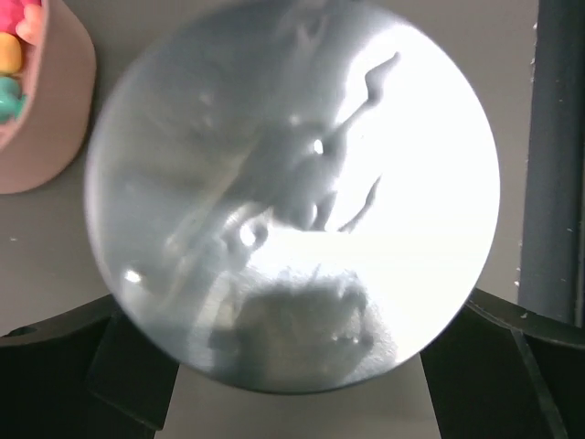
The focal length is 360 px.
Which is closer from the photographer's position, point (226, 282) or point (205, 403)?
point (226, 282)

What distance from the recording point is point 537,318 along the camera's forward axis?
84mm

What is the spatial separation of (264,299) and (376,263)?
0.023 metres

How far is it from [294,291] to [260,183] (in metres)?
0.022

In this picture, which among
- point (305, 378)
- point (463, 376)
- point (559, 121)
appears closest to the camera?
point (305, 378)

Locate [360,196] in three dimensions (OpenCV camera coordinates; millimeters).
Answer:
(13, -5, 72)

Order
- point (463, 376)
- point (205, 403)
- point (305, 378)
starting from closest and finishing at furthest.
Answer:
1. point (305, 378)
2. point (463, 376)
3. point (205, 403)

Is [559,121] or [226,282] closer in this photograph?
[226,282]

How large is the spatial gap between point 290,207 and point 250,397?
12.2cm

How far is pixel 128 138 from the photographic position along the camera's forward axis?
7.2cm

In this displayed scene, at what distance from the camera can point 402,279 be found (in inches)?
2.79

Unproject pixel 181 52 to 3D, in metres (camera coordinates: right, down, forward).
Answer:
(-0.024, -0.035, 0.074)

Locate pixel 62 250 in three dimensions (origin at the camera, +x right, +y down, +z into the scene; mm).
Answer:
(-113, 14, 170)

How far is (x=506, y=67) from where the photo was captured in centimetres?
17.7

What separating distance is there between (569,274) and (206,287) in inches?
7.30

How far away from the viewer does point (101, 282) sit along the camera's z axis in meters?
0.167

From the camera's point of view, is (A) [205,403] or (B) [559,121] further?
(B) [559,121]

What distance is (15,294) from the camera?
0.167 m

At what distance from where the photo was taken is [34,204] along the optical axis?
0.173 meters

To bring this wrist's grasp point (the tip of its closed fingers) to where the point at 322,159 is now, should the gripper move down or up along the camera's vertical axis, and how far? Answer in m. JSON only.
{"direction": "up", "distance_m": 0.031}

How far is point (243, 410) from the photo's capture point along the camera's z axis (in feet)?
0.520

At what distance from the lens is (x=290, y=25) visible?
0.075m

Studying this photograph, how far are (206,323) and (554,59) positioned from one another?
0.228 meters

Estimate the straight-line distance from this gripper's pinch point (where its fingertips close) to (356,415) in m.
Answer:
0.073

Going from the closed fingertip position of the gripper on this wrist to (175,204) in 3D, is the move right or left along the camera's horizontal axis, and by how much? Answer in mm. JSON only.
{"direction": "left", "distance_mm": 25}

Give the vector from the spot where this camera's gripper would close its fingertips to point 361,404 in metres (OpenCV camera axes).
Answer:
(0.028, 0.063, 0.009)
